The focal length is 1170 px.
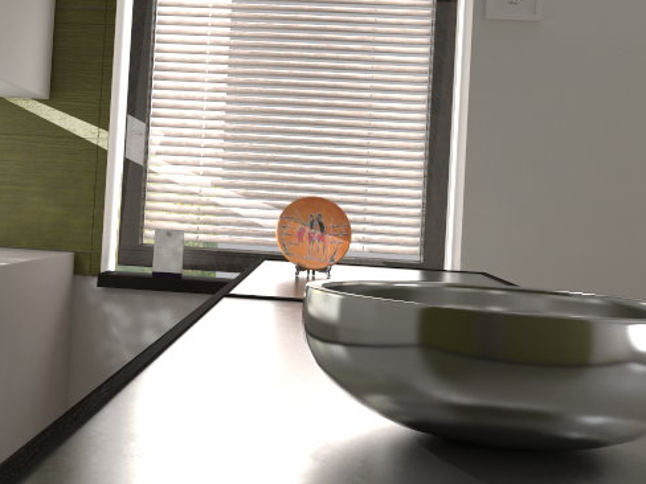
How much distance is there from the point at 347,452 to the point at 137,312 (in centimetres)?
343

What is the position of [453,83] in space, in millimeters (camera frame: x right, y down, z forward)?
(469, -575, 4312)

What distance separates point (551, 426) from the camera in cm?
80

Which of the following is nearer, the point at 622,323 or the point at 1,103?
the point at 622,323

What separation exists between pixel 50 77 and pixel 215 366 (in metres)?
3.18

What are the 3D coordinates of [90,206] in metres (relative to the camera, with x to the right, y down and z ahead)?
(-0.83, -0.12, 4.16)

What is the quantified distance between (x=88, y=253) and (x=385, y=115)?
3.94 ft

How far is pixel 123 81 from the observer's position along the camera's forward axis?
14.4ft

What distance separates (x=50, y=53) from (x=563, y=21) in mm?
1782

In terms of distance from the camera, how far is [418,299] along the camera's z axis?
1.06m

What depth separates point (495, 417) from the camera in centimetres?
80

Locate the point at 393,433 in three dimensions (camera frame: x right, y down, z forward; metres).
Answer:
(0.05, 0.14, 0.90)

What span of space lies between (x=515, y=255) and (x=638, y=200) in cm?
44

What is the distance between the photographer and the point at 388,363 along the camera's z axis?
810 millimetres

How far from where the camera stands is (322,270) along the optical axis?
286 centimetres

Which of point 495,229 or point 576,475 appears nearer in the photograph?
point 576,475

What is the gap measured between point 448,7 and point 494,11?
312 mm

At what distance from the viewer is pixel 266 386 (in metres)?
1.08

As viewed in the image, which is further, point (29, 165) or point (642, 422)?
point (29, 165)

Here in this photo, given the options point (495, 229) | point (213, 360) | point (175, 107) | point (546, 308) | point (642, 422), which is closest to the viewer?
point (642, 422)

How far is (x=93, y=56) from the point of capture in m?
4.15

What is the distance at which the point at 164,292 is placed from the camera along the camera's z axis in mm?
4177

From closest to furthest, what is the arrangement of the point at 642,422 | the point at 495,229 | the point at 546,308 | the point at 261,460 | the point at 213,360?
the point at 261,460, the point at 642,422, the point at 546,308, the point at 213,360, the point at 495,229
